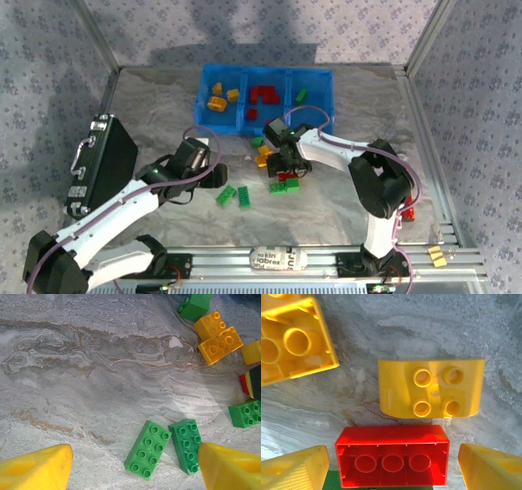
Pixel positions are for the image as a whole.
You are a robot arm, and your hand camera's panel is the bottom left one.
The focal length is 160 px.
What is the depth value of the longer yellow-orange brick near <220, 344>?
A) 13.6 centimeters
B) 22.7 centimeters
B)
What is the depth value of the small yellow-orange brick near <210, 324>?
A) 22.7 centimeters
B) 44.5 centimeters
A)
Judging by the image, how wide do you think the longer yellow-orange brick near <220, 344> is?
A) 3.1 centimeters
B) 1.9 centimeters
A)
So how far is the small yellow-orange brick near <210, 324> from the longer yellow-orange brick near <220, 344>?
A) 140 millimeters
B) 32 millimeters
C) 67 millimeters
B)
